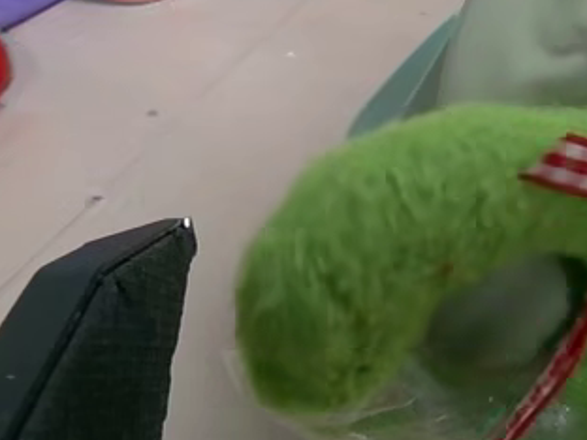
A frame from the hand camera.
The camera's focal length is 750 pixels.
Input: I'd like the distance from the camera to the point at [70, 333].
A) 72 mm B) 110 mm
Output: A
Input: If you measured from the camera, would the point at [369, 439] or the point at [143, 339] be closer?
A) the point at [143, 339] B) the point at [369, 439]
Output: A
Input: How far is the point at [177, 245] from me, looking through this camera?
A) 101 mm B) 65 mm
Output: A
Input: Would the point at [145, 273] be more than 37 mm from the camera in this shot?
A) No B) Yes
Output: B
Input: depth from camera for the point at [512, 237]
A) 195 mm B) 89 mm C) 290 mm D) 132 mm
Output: B
